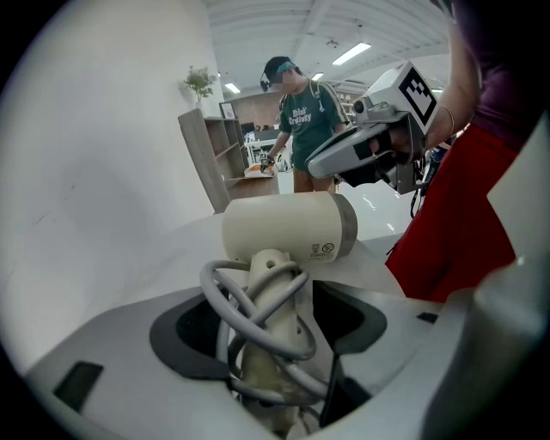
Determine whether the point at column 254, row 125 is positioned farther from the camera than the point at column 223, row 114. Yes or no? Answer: yes
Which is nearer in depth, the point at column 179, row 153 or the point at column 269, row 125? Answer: the point at column 179, row 153
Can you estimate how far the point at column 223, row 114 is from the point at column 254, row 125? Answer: around 429.2 cm
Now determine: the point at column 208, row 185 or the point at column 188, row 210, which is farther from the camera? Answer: the point at column 208, row 185
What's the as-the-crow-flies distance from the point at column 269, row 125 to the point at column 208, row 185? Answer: around 514.1 cm
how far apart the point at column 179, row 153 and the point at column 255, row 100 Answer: around 537.0 cm
